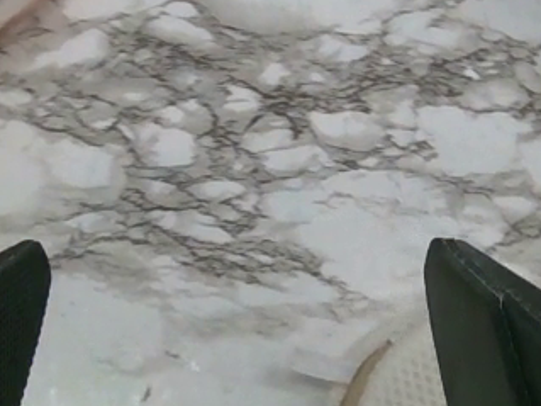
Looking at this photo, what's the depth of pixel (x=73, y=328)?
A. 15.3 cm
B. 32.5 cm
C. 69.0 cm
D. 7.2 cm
B. 32.5 cm
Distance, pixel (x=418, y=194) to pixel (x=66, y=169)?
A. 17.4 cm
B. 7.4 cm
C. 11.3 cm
A. 17.4 cm
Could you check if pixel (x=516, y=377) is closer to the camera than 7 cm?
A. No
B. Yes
A. No
